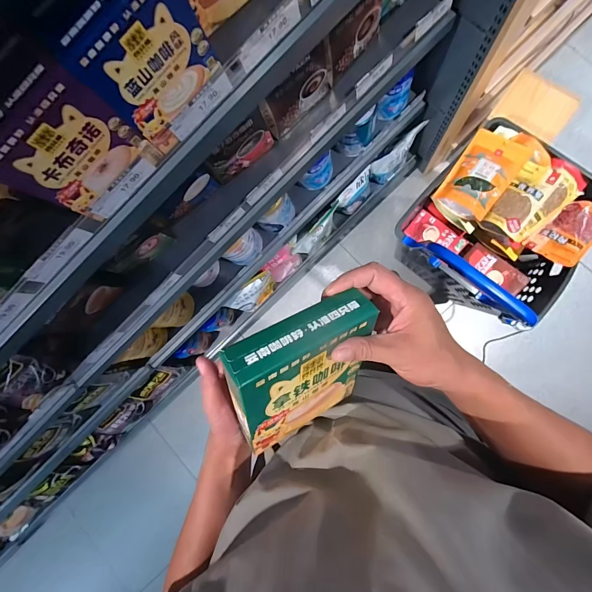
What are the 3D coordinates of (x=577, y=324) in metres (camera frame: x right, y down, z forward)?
(1.072, 0.109, 1.250)

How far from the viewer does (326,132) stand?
705 mm

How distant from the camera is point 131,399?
1210mm

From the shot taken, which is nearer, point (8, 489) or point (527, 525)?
point (527, 525)

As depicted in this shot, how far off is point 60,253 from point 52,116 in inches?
7.69

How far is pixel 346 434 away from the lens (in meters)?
0.348

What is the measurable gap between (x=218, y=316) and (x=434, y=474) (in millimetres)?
1027

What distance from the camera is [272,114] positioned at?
66.2 cm

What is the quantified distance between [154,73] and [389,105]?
0.756m

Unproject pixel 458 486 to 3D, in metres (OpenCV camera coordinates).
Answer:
(0.129, 0.152, 0.261)

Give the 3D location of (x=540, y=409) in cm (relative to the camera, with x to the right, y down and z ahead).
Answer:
(22.8, 10.6, 30.7)

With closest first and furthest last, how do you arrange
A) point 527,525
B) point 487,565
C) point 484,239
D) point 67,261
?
point 487,565 < point 527,525 < point 67,261 < point 484,239

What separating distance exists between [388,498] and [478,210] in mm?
743

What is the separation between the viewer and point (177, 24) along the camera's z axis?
33.0 cm

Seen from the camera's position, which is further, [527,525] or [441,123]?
[441,123]

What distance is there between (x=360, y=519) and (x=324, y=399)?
0.376 feet

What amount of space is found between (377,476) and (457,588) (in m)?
0.106

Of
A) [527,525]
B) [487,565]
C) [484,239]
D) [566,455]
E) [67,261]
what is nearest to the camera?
[487,565]

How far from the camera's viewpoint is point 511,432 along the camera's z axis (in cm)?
30.6

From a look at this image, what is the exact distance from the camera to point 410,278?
1337 mm

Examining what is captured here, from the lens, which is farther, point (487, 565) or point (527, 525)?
point (527, 525)

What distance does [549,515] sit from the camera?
0.745 feet

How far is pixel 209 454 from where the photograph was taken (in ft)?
1.254
